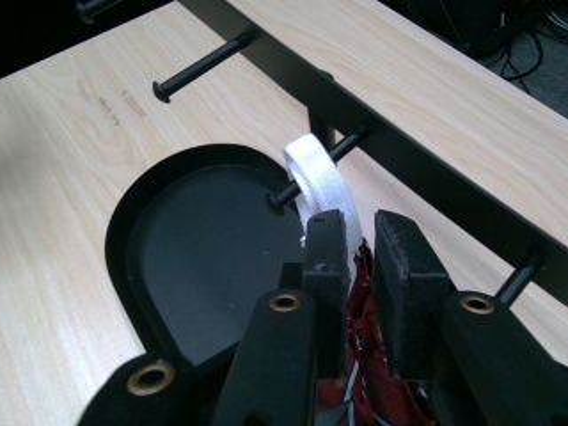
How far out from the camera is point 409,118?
0.36 m

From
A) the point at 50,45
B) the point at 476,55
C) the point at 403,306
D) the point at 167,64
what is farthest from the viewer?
the point at 476,55

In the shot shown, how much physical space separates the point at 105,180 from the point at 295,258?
0.20 m

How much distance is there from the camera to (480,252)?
286 mm

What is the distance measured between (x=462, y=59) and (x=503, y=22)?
114.3 centimetres

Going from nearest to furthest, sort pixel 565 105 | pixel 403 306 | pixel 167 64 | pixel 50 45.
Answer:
pixel 403 306
pixel 167 64
pixel 50 45
pixel 565 105

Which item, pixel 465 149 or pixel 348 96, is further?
pixel 465 149

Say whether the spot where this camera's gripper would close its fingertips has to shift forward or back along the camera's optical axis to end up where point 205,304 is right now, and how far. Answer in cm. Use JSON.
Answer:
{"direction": "forward", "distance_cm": 18.4}

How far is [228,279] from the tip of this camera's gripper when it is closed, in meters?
0.21

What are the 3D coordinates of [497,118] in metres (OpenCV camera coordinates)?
(0.204, -0.091, 0.350)

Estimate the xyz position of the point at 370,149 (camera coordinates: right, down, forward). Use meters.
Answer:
(0.031, -0.022, 0.134)

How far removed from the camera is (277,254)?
1.006 feet

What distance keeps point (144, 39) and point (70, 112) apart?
128mm

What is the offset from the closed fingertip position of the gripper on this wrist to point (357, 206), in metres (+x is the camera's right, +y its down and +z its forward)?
(0.044, -0.012, 0.213)

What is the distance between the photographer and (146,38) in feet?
1.57

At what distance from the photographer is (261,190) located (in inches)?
13.38

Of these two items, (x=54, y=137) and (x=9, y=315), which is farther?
(x=54, y=137)

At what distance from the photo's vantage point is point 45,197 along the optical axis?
0.37 m

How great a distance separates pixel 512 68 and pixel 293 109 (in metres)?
1.26

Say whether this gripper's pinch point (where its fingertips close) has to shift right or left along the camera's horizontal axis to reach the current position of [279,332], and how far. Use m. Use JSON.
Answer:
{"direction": "left", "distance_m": 0.020}

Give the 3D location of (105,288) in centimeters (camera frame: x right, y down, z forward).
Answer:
(-13.9, 5.9, 31.6)

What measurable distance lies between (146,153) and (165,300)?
15.4 cm

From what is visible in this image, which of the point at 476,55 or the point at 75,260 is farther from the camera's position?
the point at 476,55

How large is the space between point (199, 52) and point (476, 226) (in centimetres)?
41.9

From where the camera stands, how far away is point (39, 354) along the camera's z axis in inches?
11.67

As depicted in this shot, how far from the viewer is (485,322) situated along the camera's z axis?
2.36 inches

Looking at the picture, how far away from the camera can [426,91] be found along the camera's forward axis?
1.240 feet
